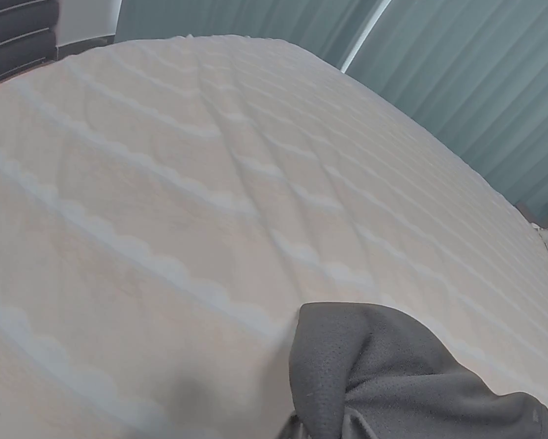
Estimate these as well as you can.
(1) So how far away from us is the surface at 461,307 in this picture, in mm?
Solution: Roughly 231 mm
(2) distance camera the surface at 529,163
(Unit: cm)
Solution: Roughly 111.5 cm
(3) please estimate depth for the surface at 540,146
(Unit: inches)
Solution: Roughly 40.5 in
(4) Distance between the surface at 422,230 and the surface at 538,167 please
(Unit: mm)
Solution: Roughly 1672 mm
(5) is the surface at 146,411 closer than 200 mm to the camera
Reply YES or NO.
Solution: YES
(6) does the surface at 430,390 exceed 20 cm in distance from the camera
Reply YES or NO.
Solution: NO
